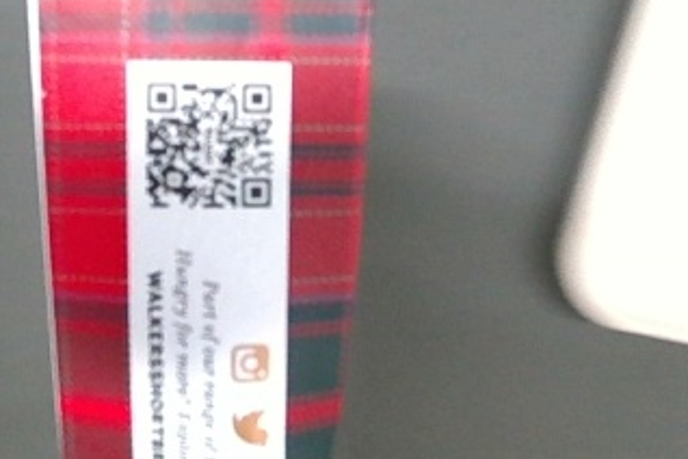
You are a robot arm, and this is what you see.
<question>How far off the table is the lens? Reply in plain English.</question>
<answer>The camera is at 33.0 cm.</answer>
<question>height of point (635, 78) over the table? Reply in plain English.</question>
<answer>It's 0.0 cm up.</answer>
